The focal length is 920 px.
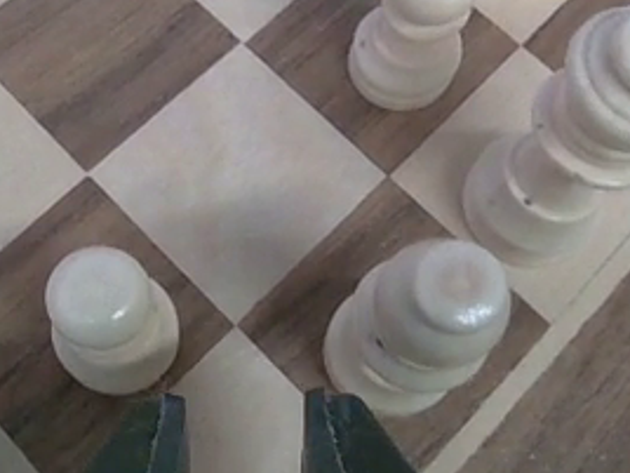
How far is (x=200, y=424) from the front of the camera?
0.12 metres

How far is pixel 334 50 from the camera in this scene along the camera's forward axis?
0.454ft

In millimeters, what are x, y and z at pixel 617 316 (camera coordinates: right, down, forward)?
(41, 11, 131)

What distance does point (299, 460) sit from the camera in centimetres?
12.2

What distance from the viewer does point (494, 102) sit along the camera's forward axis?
5.45 inches

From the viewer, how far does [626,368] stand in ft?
0.42

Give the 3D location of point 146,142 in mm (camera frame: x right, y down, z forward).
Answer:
(-24, -14, 131)

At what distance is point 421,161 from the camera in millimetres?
135

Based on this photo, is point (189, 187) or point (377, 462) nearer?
point (377, 462)

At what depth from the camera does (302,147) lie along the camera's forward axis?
0.13 meters

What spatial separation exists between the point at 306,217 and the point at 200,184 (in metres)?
0.02

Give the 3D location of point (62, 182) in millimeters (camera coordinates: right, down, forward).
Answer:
(-36, -8, 128)

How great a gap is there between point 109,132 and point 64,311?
0.135 feet

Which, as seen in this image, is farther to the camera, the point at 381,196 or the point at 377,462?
the point at 381,196

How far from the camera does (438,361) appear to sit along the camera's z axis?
92 mm

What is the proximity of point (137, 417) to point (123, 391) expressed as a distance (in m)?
0.03

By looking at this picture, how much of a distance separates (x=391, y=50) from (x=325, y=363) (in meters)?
0.04

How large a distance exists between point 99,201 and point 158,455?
5.6cm

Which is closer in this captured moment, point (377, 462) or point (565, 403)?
point (377, 462)

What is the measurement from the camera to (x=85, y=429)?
0.12 metres
